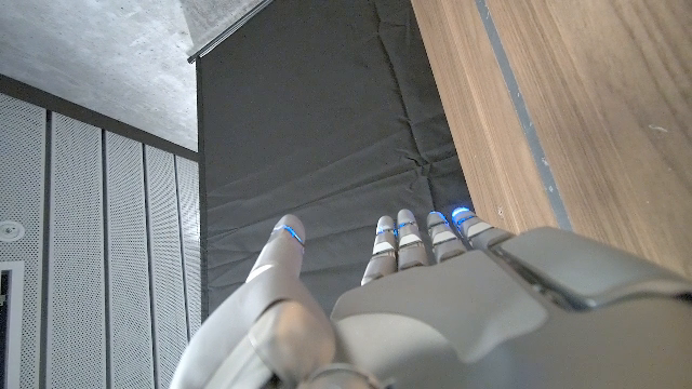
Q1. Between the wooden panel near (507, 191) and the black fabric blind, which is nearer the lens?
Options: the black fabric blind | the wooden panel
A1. the wooden panel

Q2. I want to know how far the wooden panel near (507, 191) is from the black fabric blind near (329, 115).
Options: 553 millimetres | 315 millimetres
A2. 553 millimetres

